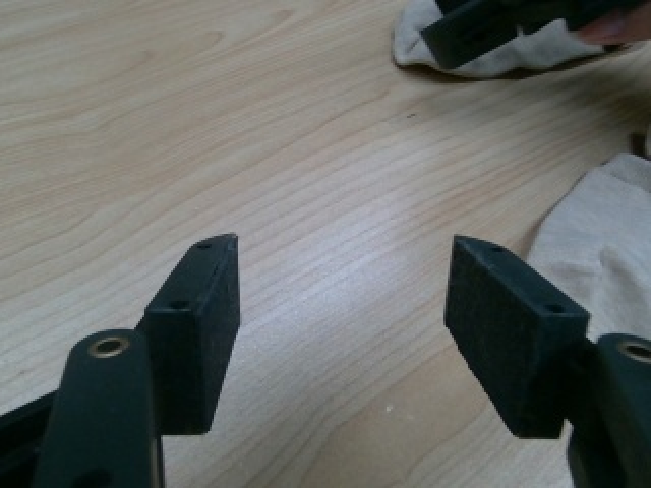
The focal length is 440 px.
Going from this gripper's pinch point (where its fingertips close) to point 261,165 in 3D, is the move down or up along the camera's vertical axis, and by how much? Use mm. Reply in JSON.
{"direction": "up", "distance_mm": 42}

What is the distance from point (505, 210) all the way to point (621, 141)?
87mm

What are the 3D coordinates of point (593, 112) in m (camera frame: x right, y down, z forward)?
(0.141, -0.069, 0.239)

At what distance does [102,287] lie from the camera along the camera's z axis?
153 millimetres

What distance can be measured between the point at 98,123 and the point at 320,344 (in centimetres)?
14.7

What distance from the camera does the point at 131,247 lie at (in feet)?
0.538

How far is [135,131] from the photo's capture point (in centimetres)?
20.0

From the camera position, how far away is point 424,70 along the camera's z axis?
249mm

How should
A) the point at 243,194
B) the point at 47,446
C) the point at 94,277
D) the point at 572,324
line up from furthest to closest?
the point at 243,194
the point at 94,277
the point at 572,324
the point at 47,446

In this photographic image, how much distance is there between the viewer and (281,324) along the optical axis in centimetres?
15.2

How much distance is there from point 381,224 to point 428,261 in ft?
0.078

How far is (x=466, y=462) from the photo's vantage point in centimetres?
13.3

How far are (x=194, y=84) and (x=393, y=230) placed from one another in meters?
0.129

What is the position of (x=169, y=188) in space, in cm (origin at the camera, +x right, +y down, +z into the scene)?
(-6.6, -2.3, 18.2)

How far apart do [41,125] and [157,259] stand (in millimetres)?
98

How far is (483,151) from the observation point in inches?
8.42

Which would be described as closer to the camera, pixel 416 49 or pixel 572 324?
pixel 572 324

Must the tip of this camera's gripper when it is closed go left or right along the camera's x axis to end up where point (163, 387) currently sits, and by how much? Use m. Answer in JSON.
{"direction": "left", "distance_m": 0.030}

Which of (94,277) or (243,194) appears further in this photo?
(243,194)

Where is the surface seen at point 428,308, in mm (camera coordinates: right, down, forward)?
(37, 23, 162)

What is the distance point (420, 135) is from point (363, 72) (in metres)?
0.055

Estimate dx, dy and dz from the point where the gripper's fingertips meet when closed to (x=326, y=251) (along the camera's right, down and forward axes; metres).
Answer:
(-0.003, -0.005, 0.058)

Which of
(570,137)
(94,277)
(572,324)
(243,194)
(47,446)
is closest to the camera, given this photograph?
(47,446)

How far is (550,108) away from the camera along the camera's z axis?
238 mm

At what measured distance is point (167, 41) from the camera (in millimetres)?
243

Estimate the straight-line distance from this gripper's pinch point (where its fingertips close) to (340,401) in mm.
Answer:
49

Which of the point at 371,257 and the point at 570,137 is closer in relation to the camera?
the point at 371,257
